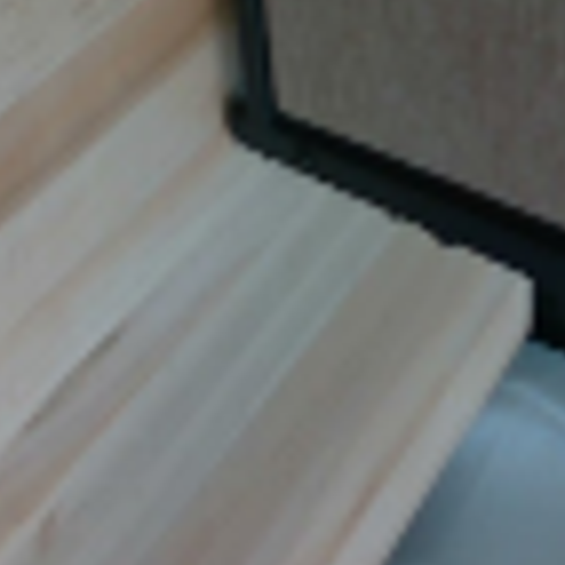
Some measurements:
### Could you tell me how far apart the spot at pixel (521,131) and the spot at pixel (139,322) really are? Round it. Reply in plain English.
Measured in 3D, the distance from the spot at pixel (521,131) to the spot at pixel (139,322) is 22 centimeters.

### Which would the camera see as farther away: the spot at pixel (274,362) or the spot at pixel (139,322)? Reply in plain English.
Looking at the spot at pixel (274,362) and the spot at pixel (139,322), the one further back is the spot at pixel (274,362).

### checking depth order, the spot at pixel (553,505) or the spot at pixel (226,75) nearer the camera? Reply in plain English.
Looking at the spot at pixel (553,505) and the spot at pixel (226,75), what sits nearer the lens is the spot at pixel (226,75).

